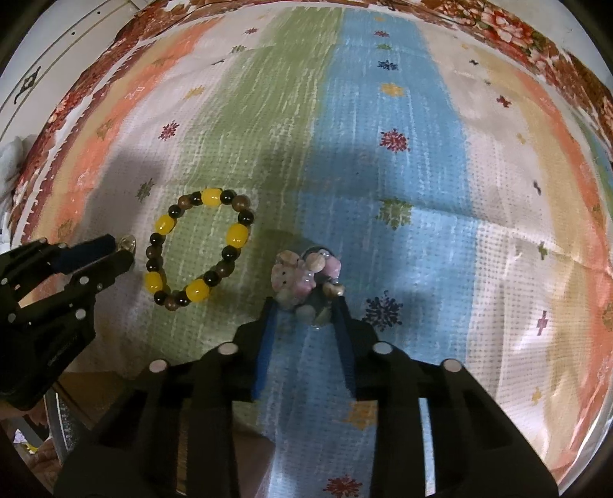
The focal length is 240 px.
Which has more distance from the camera: pixel (142, 128) or pixel (300, 428)?
Pixel (142, 128), it's more distant.
Which has the larger distance to the camera, pixel (412, 141) or pixel (290, 86)?
Pixel (290, 86) is more distant.
Estimate the real-world distance between pixel (300, 428) and pixel (410, 161). A rough figure will do.
Somewhere around 7 in.
From the camera, how far is pixel (410, 161)? A rough figure will do.
Depth: 6 in.
